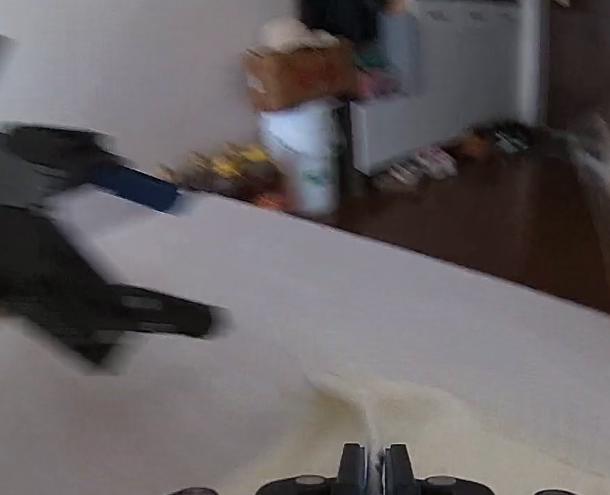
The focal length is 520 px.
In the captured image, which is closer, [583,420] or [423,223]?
[583,420]

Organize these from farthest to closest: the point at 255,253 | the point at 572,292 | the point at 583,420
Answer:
1. the point at 572,292
2. the point at 255,253
3. the point at 583,420

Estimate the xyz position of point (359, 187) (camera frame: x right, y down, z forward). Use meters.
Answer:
(0.241, -0.274, 2.336)

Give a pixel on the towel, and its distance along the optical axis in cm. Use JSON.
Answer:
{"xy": [508, 458], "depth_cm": 19.4}

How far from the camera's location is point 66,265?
208mm

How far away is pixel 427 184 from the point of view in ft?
8.083

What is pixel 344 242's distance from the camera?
0.439 m

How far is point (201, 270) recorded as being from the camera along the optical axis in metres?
0.420

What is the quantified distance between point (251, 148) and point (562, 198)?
142.2cm

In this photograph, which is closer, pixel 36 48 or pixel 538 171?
pixel 36 48

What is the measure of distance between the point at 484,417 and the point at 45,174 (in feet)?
0.851

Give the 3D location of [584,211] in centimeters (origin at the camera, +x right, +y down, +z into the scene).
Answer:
(122.0, -19.6, 207.0)

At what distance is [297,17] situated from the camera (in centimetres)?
222.2

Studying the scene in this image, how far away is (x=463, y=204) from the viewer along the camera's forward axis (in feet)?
7.272

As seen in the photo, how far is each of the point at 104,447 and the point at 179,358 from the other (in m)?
0.080

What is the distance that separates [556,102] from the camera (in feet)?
10.195

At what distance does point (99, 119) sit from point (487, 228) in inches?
60.69

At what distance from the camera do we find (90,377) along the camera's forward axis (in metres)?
0.303
